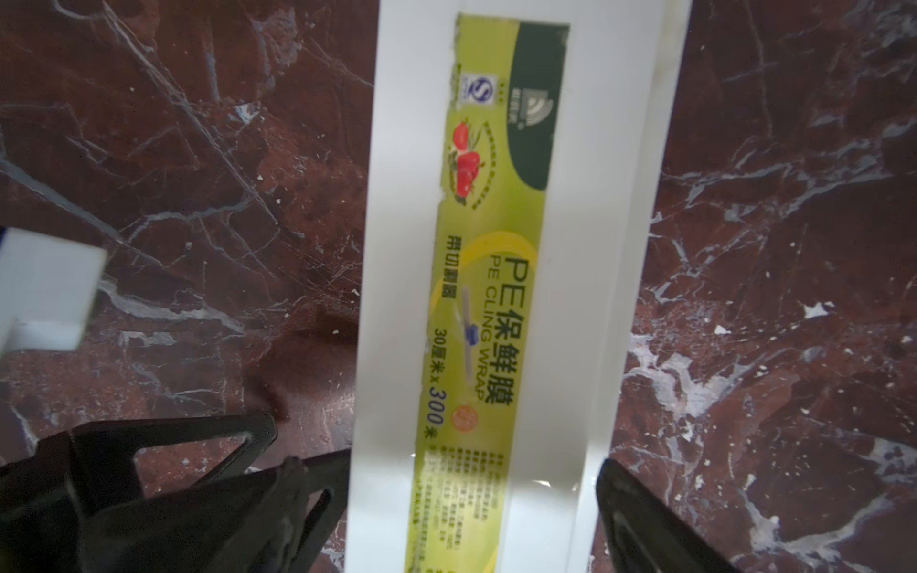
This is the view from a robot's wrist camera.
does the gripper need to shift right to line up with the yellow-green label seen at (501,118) Yes.
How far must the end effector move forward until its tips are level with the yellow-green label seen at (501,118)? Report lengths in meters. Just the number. 0.032
